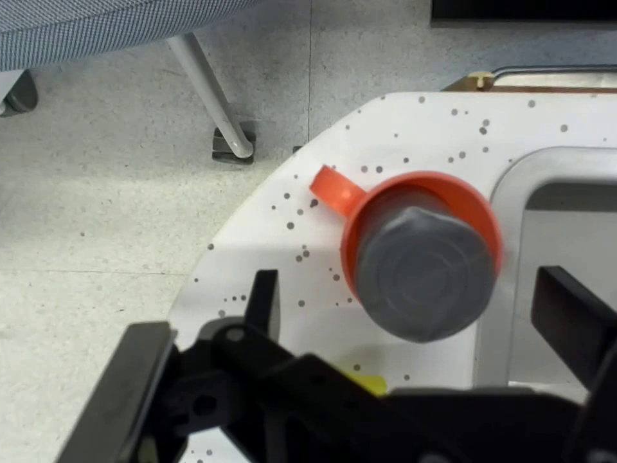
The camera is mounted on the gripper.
**Give the pixel coordinates of a white speckled counter. Return JSON.**
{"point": [316, 283]}

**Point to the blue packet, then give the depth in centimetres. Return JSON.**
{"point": null, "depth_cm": null}

